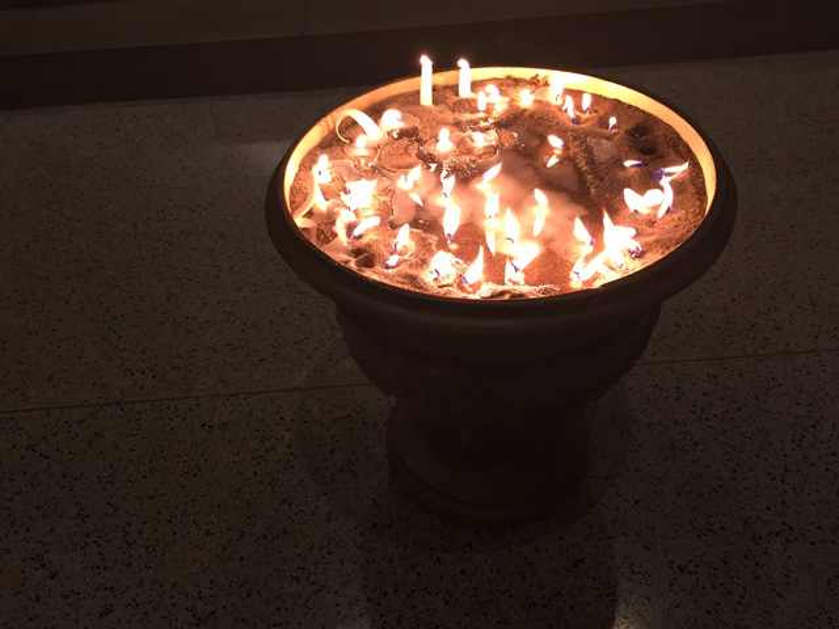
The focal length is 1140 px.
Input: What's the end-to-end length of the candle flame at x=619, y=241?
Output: Somewhere around 48 mm.
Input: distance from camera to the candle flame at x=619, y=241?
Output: It's roughly 996 mm from the lens.
